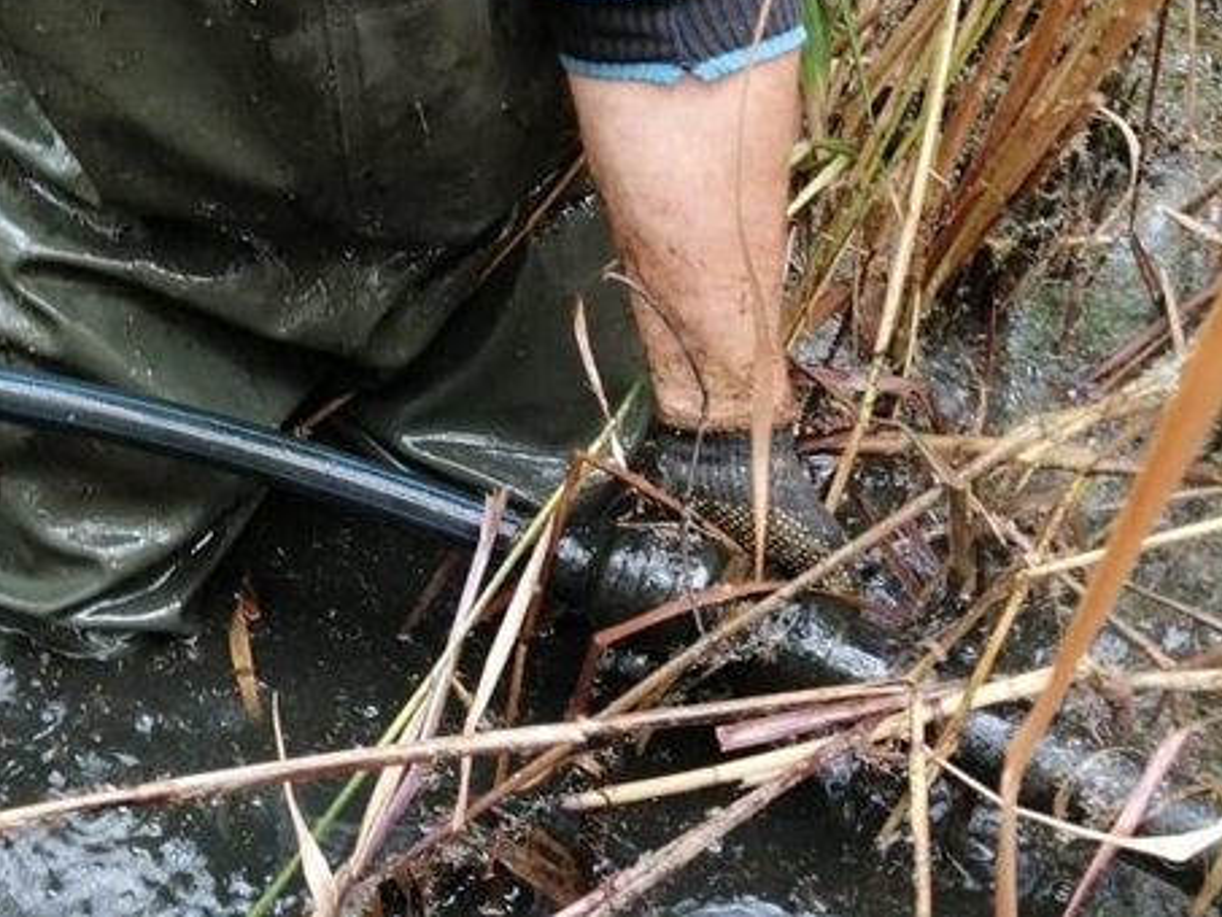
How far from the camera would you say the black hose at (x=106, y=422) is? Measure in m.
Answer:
Estimated at 1.36 m.
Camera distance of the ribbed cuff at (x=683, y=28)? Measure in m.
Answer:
1.27 m.
